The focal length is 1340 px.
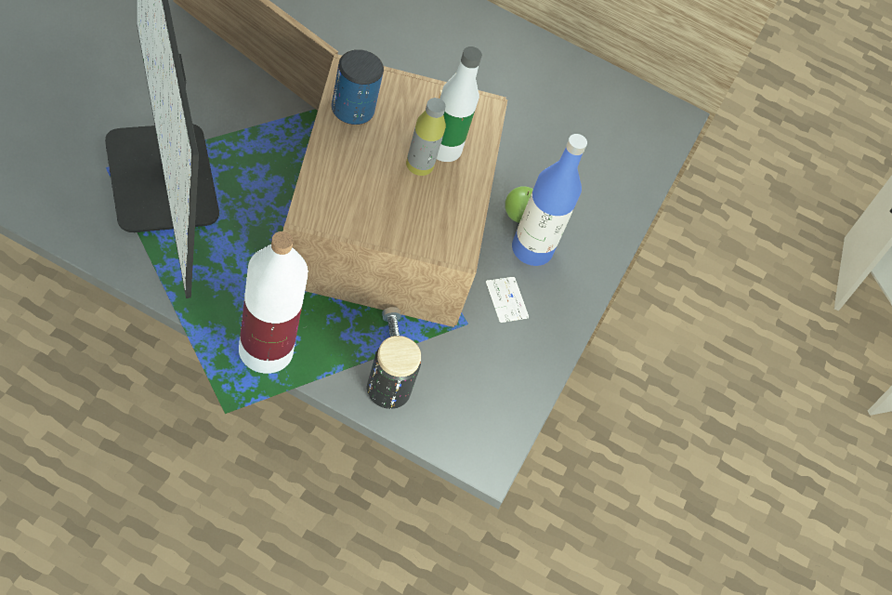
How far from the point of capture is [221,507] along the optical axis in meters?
2.972

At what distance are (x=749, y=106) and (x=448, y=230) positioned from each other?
206.1 centimetres

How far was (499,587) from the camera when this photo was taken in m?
2.994

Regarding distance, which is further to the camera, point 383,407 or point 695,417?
point 695,417

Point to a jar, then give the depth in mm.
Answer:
(394, 372), 2050 mm

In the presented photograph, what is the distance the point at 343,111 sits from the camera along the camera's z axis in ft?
7.258

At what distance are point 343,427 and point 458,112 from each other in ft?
3.936

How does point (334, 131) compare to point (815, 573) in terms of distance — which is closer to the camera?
point (334, 131)

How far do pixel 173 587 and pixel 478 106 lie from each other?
126.6 centimetres

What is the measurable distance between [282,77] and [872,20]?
250.9 cm

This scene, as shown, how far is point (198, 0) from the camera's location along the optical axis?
247.0cm

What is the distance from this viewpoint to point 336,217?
2130 millimetres

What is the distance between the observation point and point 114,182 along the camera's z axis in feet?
7.448

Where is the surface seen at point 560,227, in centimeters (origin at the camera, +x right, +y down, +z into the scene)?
(19.5, -11.9, 226.8)

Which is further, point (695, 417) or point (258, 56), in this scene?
point (695, 417)

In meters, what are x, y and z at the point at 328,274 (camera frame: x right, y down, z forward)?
(-0.192, -0.037, 2.186)

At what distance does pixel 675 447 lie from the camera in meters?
3.276

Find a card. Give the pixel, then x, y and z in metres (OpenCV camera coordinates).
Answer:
(506,299), at (0.105, 0.004, 2.305)

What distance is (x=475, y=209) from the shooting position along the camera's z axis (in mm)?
2190
